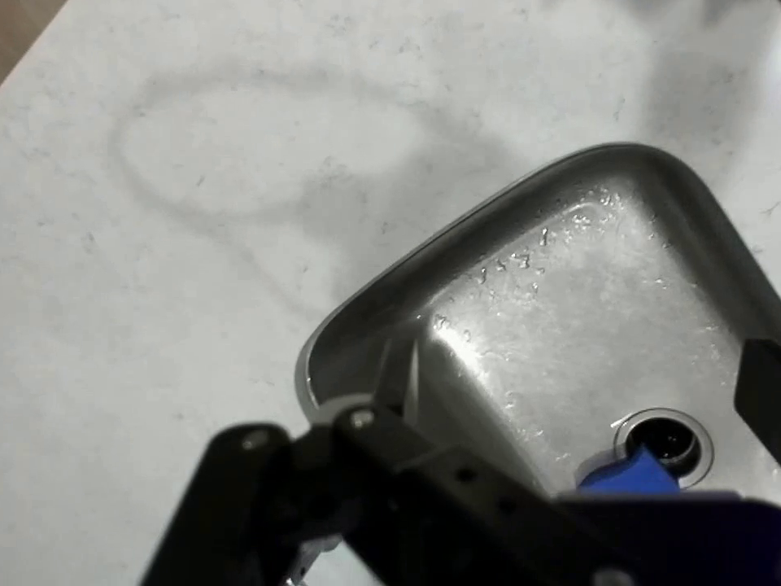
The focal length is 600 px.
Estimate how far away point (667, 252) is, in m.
0.674
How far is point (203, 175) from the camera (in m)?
0.535
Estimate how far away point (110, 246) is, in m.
0.582
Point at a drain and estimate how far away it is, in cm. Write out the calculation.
Position in the image: (663, 430)
Edges: (624, 421), (710, 464)
Span in the image = sqrt((710 - 624)**2 + (464 - 421)**2) = 96 px
True span ~ 11.7 cm
Depth = focal length * true span / span in the image = 600 * 11.7 / 96 = 73.1 cm
